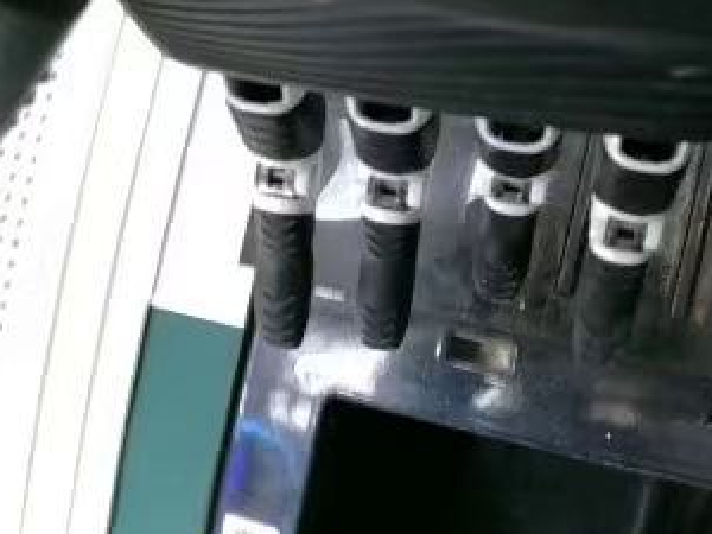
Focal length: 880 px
For this image, determine the depth of the spot at 257,456. [centimetres] -> 31.7
camera-to-spot at 611,499 minus camera-to-spot at 632,449? [centimetres] -> 30.2
please estimate depth for the spot at 74,354
[centimetres] -> 85.7
Could you estimate how far the spot at 48,426 is from the camera? [centimetres] -> 86.1
Guess how far the spot at 5,198 is from the lens. [centimetres] -> 90.0
Find the depth of the spot at 96,198. [centimetres] -> 86.7
